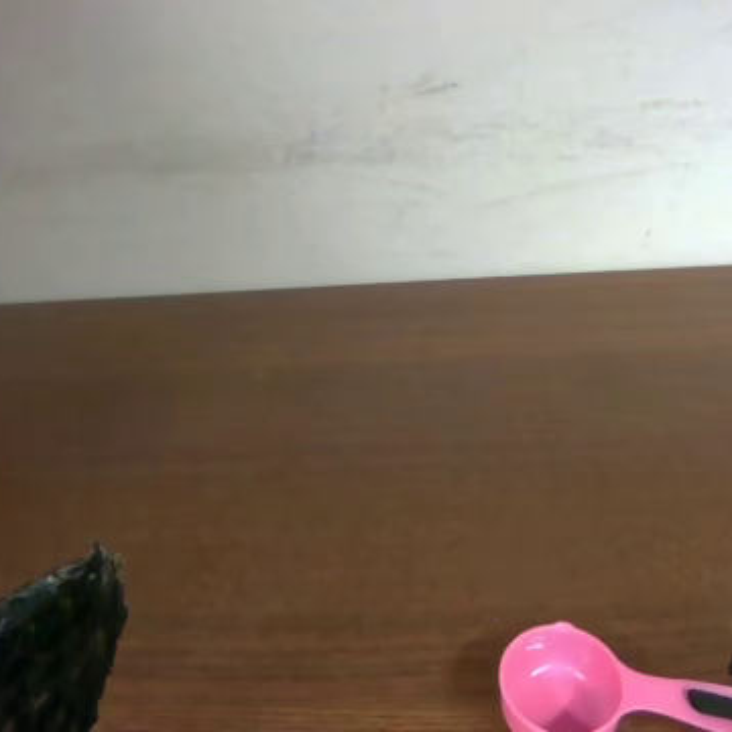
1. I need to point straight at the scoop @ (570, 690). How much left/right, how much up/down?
right 5.0 centimetres, down 15.1 centimetres
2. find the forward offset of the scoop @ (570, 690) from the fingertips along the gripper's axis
roughly 10.2 centimetres
